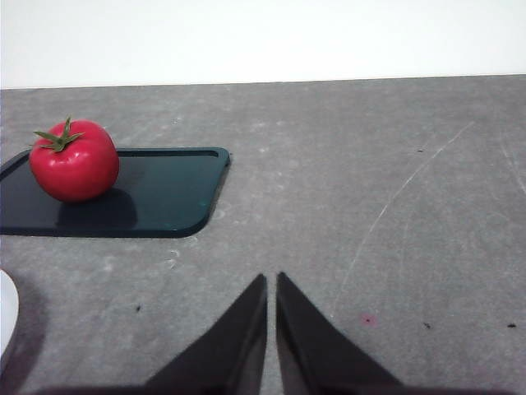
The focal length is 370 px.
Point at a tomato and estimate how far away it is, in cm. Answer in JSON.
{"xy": [74, 160], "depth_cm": 34.5}
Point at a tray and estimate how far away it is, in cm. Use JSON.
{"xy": [163, 193], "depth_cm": 38.4}
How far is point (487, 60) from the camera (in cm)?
65.2
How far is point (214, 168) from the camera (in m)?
0.421
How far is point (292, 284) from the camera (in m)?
0.113
